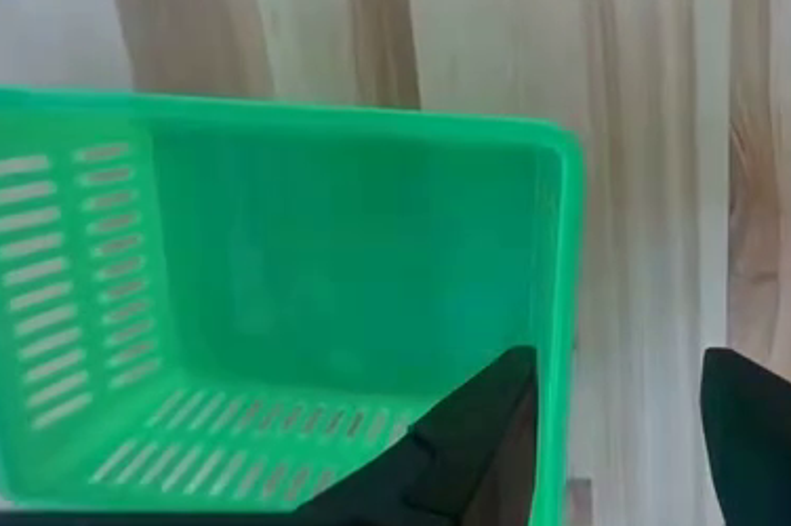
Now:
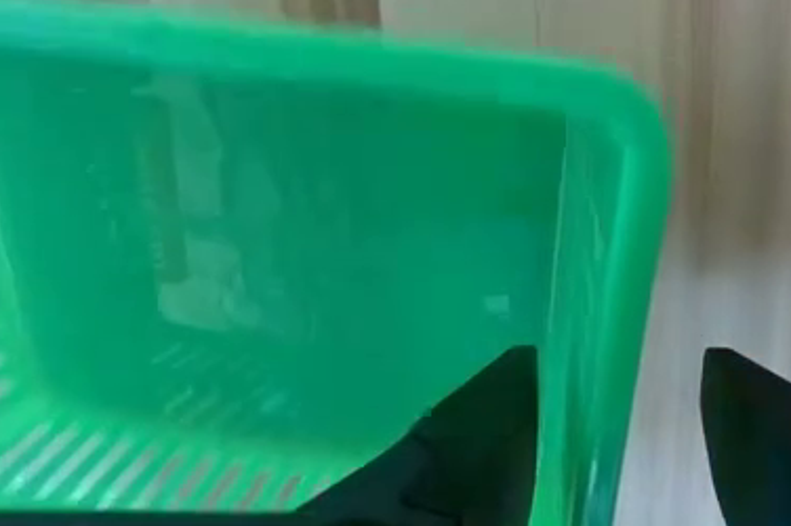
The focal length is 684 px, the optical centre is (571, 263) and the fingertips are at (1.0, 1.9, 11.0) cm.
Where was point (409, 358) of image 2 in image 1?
[436, 320]
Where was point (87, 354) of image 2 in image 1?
[209, 335]
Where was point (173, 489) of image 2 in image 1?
[278, 425]
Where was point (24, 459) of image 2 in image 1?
[174, 409]
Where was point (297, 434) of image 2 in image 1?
[361, 382]
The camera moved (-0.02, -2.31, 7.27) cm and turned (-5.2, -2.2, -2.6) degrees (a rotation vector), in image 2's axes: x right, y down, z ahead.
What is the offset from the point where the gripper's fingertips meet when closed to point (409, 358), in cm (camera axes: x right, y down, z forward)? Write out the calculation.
In image 1: (436, 320)
Lens distortion: small
With the camera's turn undone = (436, 320) rotated by (5.2, 2.2, 2.6) degrees = (462, 252)
Disparity in y = 252 − 358 = -106 px
Pixels from centre = 252 − 263 = -11 px
Depth = (focal length × move down − pixels from centre × move ahead) ÷ disparity = (684 × (-2.31) − (-11) × 7.27) ÷ (-106) = (-1580.04 − (-79.97)) ÷ (-106) = -1500.07 ÷ (-106) = 14.2 cm
Right of the camera = (x − centre x) × depth ÷ focal length = (409 − 571) × 14.2 ÷ 684 = -3.4 cm
Down from the camera = (y − centre y) × depth ÷ focal length = (358 − 263) × 14.2 ÷ 684 = 2.0 cm
Offset = (right, down, depth) − fingertips = (-3.4, 2.0, 14.2) − (1.0, 1.9, 11.0) = (-4.4, 0.1, 3.2) cm
Is that point where the fingertips would close? no
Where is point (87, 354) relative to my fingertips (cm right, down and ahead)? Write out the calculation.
In image 1: (209, 335)
Lens distortion: small
With the camera's turn undone = (209, 335) rotated by (5.2, 2.2, 2.6) degrees = (242, 256)
Disparity in x = 242 − 87 = 155 px
Pixels from centre = 242 − 571 = -329 px
Depth = (focal length × move right − pixels from centre × move ahead) ÷ disparity = (684 × (-0.02) − (-329) × 7.27) ÷ 155 = (-13.68 − (-2391.83)) ÷ 155 = 2378.15 ÷ 155 = 15.3 cm
Right of the camera = (x − centre x) × depth ÷ focal length = (87 − 571) × 15.3 ÷ 684 = -10.8 cm
Down from the camera = (y − centre y) × depth ÷ focal length = (354 − 263) × 15.3 ÷ 684 = 2.0 cm
Offset = (right, down, depth) − fingertips = (-10.8, 2.0, 15.3) − (1.0, 1.9, 11.0) = (-11.8, 0.1, 4.3) cm
Is that point where the fingertips would close? no
